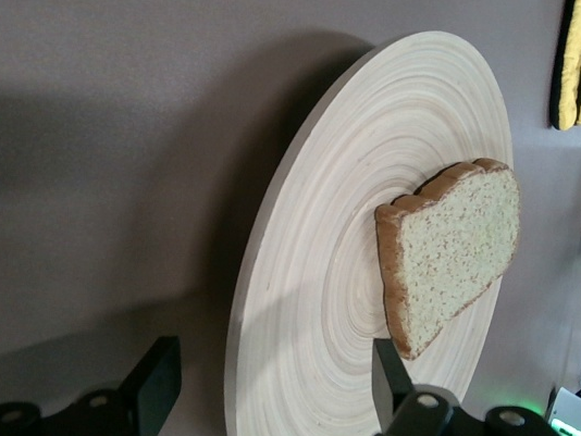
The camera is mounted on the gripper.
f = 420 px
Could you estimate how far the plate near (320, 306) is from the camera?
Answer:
~234 millimetres
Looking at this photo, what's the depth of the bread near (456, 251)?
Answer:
~301 millimetres
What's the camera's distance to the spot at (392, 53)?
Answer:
~193 millimetres
